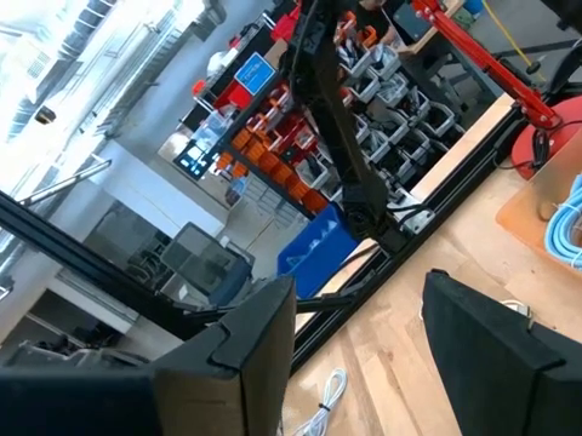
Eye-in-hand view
If I'm looking through this camera, how far away is point (426,91) (meters)?
around 2.35 metres
For this image, determine the depth of point (565,271). Give it in meters.
around 0.42 metres
How much farther from the camera is point (58,175) than point (39,26) (meters)?
around 1.16 metres
Which has the larger depth value, point (348,99) or point (304,371)?
point (348,99)
How much distance separates the camera from point (261,76) (meters)?
around 2.38 metres
I want to know how far point (565,271) is from point (39,26). Give it in meters.
around 4.92 metres
How far apart are point (348,99) and point (261,76) in real space, point to point (meters)?
around 0.54 metres
